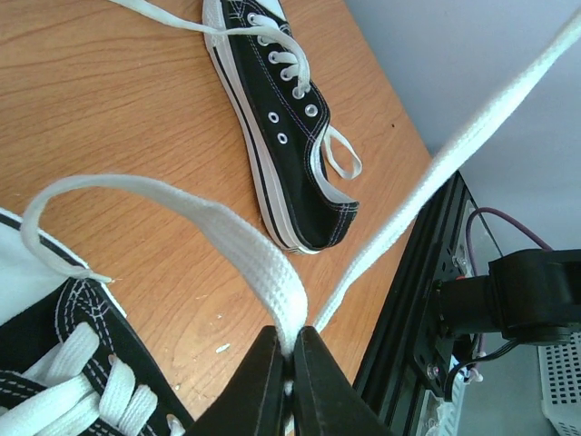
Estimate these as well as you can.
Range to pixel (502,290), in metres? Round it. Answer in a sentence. In this image, the depth of pixel (502,290) is roughly 0.35 metres.
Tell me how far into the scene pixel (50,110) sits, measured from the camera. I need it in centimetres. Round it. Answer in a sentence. Pixel (50,110) is at a depth of 19 centimetres.
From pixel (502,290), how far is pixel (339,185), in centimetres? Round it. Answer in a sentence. Taking depth into account, pixel (502,290) and pixel (339,185) are 19 centimetres apart.
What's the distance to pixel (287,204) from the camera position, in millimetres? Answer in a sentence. The distance between the lens and pixel (287,204) is 259 millimetres.
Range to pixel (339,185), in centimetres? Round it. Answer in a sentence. The camera sees pixel (339,185) at a depth of 37 centimetres.
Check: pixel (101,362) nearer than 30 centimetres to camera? yep
